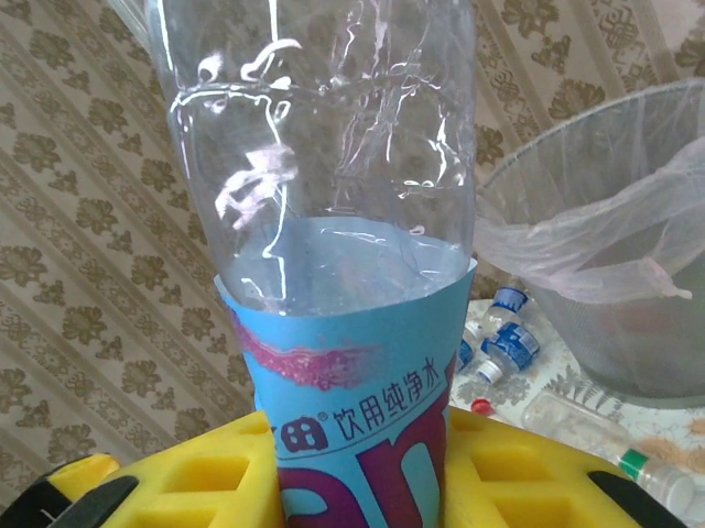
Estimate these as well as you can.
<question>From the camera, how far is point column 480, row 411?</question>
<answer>601 mm</answer>
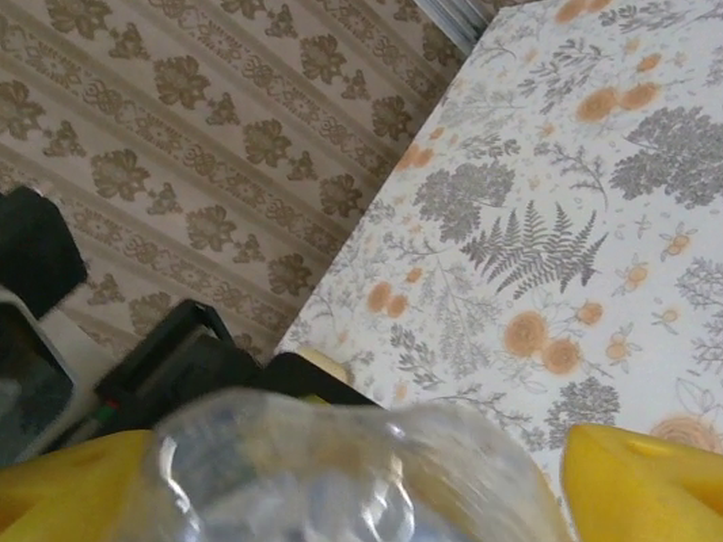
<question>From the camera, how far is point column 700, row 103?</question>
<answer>417 mm</answer>
